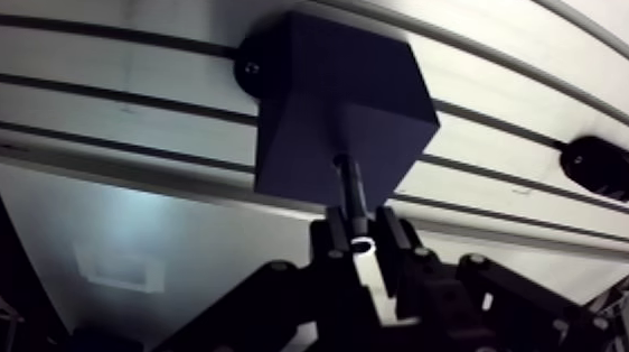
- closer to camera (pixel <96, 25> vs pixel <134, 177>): Pixel <96, 25>.
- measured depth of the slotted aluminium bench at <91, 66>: 23.9 cm.
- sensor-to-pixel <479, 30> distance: 23.3 cm.
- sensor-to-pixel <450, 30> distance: 23.3 cm.
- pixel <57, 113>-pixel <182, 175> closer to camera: Pixel <57, 113>.
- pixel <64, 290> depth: 46.6 cm.
